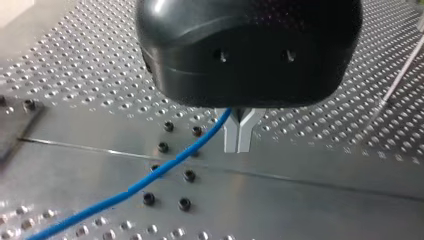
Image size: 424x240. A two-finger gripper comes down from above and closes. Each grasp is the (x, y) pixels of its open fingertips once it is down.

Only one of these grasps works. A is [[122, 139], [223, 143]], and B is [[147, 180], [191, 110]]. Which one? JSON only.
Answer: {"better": "A", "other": "misses"}

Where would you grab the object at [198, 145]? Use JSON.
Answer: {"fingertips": [[130, 150], [215, 152]]}

